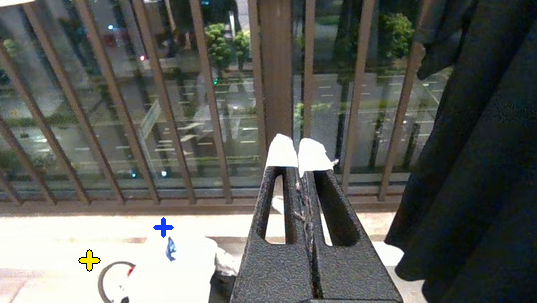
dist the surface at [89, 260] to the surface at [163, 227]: 378 mm
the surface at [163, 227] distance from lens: 1059 mm
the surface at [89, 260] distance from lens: 1188 mm
